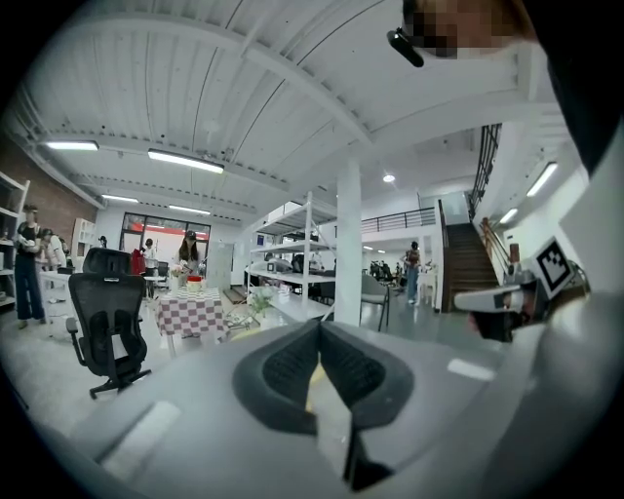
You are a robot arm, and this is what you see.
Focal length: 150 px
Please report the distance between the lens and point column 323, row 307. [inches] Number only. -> 75.4
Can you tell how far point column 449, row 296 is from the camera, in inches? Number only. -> 83.3
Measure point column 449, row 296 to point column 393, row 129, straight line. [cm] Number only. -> 293.2
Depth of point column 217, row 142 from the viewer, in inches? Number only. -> 66.1
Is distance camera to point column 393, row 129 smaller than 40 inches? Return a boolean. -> false
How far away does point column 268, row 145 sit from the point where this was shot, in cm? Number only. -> 188.6
